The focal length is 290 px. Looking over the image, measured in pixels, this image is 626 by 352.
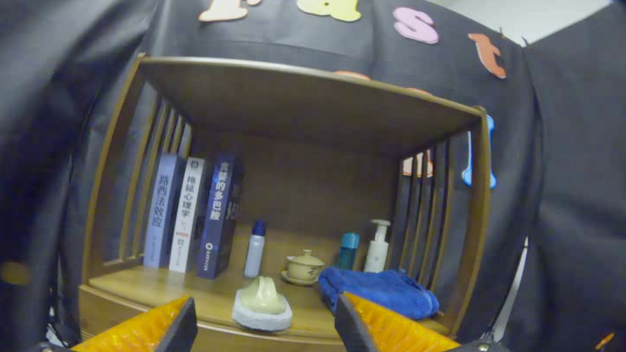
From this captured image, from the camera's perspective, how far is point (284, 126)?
60.2cm

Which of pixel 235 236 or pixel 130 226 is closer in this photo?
pixel 130 226

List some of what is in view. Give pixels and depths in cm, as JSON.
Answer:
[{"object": "folded blue cloth", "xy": [379, 290], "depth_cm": 40.1}, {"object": "flat wooden roof", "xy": [307, 97], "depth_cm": 44.6}]

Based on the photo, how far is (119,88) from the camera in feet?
2.125

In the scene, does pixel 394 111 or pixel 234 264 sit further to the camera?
pixel 234 264

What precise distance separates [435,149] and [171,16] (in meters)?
0.987

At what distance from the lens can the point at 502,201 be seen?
0.847 meters

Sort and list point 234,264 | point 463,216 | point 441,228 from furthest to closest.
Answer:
point 463,216, point 234,264, point 441,228

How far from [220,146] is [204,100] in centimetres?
21.0

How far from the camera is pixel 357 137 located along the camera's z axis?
0.616 meters

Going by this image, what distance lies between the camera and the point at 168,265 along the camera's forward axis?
0.464m

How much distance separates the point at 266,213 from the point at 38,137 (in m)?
0.603

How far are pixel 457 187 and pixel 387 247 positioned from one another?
375mm

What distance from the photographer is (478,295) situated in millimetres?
820

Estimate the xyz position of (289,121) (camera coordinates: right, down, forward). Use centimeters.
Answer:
(-4.4, -12.7, 56.9)

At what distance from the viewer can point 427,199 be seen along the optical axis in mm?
572

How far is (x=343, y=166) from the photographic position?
2.349 feet

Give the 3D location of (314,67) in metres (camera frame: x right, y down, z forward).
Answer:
(0.014, -0.386, 0.832)
